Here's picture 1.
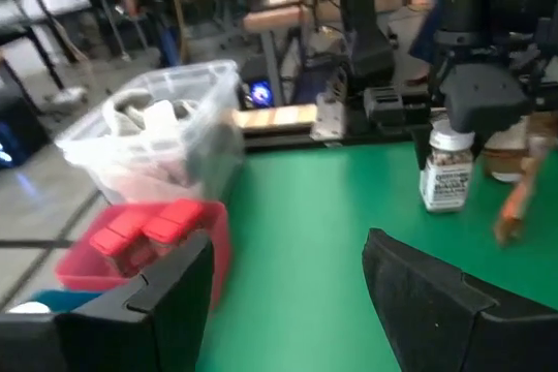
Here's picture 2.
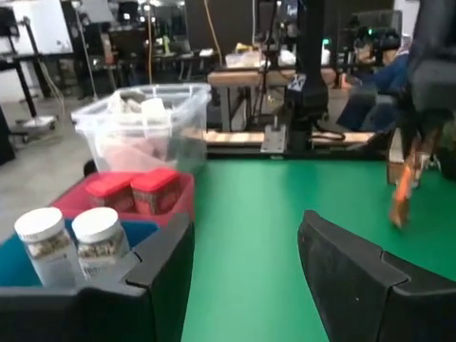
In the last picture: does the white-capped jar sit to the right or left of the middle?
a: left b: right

a

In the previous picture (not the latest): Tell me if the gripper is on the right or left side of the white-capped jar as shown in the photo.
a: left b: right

a

